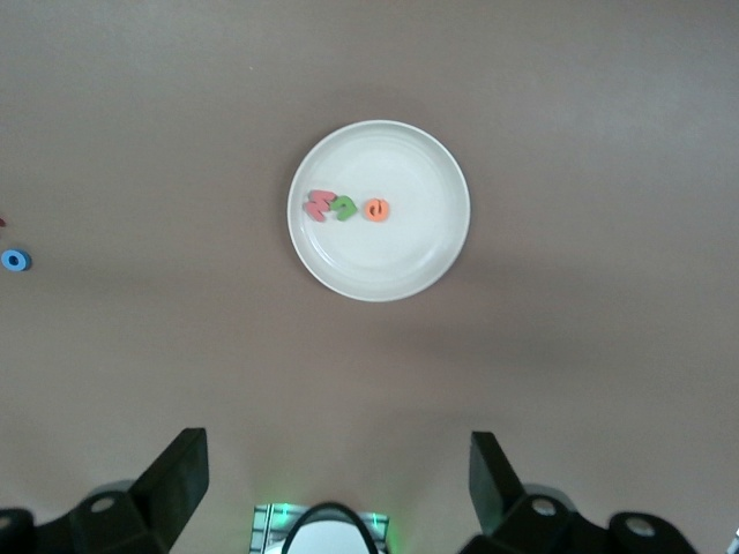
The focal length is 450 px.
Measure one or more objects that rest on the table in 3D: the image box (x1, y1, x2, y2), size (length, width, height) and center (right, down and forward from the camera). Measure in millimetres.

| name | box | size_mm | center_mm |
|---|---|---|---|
| white plate | [288, 120, 470, 301] | [196, 194, 18] | [11, -70, 501] |

